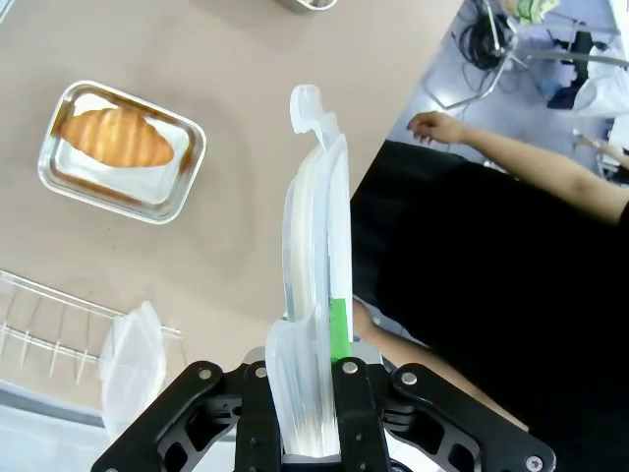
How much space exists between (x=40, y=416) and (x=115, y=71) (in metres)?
1.722

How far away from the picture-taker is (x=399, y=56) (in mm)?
532

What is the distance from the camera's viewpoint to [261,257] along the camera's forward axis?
547 millimetres

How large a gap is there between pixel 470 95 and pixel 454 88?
0.511ft

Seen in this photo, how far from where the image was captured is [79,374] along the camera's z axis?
0.452 metres

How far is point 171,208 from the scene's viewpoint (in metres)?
0.450

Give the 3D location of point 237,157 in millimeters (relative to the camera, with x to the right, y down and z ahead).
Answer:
(-105, -117, 471)

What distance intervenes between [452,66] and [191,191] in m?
1.799

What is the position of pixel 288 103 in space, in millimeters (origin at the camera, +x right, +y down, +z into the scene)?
(-37, -197, 476)

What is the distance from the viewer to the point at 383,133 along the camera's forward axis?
1.878ft

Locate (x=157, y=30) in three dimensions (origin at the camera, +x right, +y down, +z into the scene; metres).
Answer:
(-0.192, -0.261, 0.355)

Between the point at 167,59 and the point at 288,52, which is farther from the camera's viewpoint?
the point at 288,52

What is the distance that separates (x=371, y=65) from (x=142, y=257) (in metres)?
0.449

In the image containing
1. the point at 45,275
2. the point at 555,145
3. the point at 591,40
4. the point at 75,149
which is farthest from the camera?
the point at 555,145

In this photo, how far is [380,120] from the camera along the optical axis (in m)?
0.560

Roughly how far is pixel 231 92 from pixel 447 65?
5.542 ft

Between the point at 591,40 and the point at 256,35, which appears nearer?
the point at 256,35

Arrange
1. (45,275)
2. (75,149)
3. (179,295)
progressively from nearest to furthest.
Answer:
1. (75,149)
2. (45,275)
3. (179,295)

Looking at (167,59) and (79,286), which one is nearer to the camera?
(167,59)

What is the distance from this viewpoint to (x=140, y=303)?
472 mm

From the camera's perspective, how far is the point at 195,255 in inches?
19.32

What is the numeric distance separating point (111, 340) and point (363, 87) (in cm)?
54.1

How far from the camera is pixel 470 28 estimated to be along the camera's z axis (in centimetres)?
166.8
